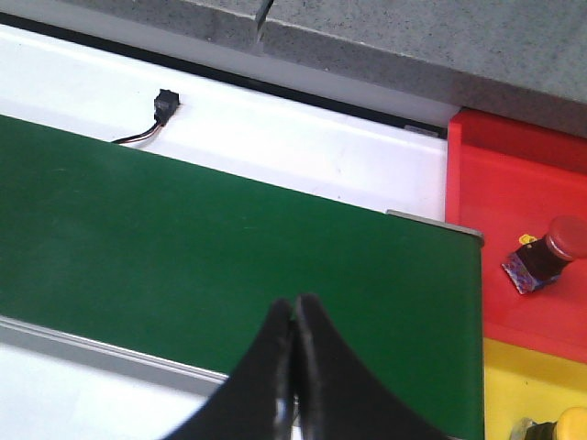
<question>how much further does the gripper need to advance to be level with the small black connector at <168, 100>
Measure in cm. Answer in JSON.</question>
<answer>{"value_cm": 38.3}</answer>
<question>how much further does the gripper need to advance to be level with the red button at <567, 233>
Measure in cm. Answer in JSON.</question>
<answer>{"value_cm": 22.8}</answer>
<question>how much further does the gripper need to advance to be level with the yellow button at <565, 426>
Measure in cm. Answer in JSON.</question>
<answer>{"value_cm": 11.3}</answer>
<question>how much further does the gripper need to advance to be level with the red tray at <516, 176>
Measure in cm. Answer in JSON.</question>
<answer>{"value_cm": 37.1}</answer>
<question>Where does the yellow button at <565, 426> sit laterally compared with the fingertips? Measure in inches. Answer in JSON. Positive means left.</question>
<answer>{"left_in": -6.3}</answer>
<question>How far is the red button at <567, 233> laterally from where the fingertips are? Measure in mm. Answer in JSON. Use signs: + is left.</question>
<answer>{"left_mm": -209}</answer>
